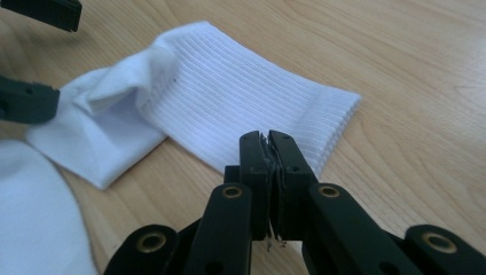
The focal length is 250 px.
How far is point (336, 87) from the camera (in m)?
0.143
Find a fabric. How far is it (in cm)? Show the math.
Pixel: (196, 91)
Edges: (58, 110), (353, 92)
Span in pixels = √((353 − 58)² + (110 − 92)²) = 296 px
True span ≈ 16.4 cm
Distance from the camera = focal length × true span ÷ span in pixels = 250 × 16.4 ÷ 296 = 13.9 cm
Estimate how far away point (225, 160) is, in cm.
12.2
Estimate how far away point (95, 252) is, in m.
0.116
